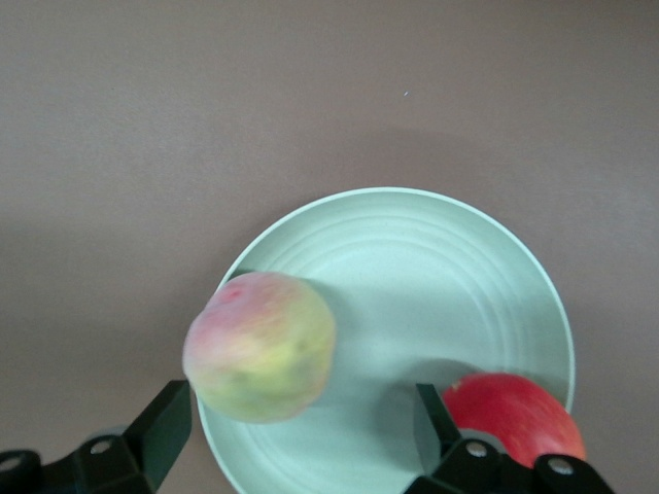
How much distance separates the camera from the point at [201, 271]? Approximately 26.1 centimeters.
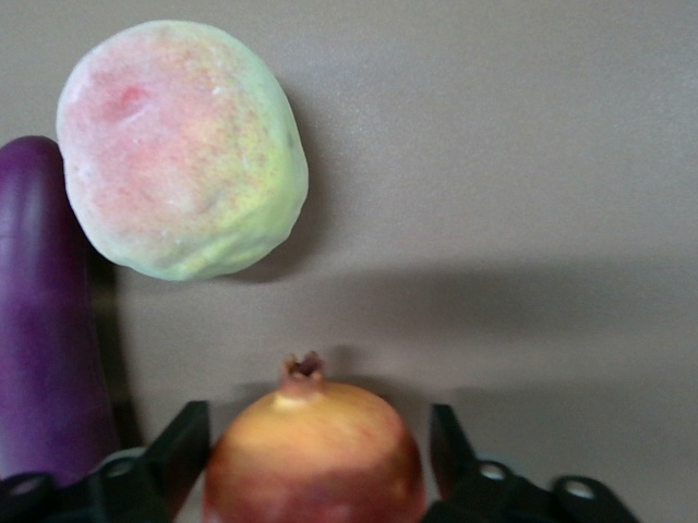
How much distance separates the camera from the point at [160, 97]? Approximately 10.6 centimeters.
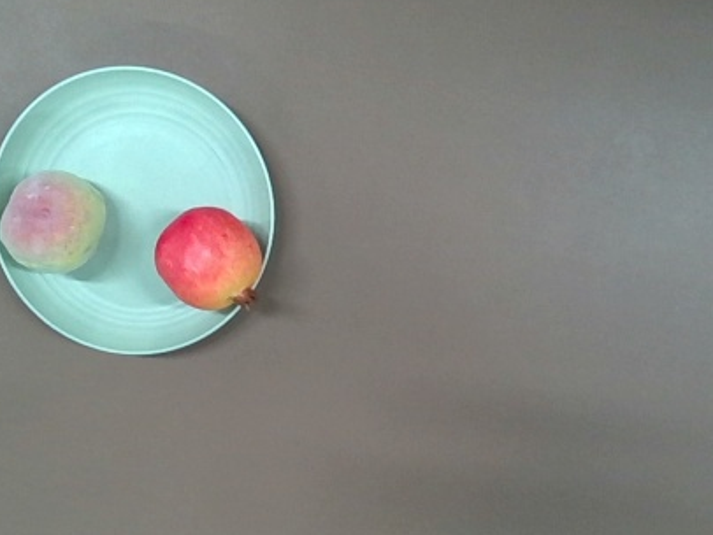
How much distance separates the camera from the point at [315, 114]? Approximately 55.9 centimeters.
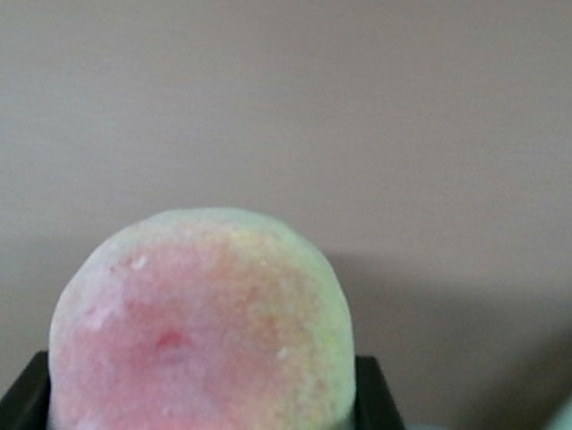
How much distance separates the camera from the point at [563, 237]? Approximately 26.4 centimeters.
